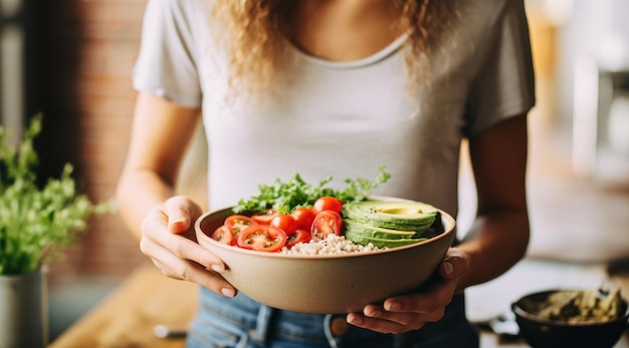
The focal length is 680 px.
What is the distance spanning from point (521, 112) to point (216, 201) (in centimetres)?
52

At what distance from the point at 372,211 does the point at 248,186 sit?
1.06 feet

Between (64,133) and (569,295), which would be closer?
(569,295)

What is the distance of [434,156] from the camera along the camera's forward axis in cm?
108

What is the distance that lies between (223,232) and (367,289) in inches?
7.5

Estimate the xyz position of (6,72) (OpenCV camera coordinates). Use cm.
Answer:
(-134, -44, 296)

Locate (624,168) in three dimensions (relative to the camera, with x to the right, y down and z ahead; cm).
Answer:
(271, -4, 596)

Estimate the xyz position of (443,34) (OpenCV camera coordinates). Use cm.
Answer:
(21, -22, 109)

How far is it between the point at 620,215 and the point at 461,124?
12.3 ft

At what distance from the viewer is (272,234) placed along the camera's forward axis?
2.50 ft

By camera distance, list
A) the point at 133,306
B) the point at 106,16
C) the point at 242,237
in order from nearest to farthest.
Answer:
the point at 242,237, the point at 133,306, the point at 106,16

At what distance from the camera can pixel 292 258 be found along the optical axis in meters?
0.70

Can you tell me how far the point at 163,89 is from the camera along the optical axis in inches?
43.7

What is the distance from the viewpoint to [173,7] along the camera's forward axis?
1.12 metres

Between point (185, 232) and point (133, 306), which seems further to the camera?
point (133, 306)

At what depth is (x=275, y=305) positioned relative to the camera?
766mm

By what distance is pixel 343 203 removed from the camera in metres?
0.89

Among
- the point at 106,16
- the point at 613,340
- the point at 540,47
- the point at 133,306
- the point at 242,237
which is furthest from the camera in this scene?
the point at 540,47

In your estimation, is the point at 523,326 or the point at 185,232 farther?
the point at 523,326

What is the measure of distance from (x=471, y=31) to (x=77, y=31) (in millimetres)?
2316

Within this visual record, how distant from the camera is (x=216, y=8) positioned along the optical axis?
112 cm

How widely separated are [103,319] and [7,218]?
37 cm

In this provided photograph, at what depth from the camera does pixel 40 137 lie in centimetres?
304
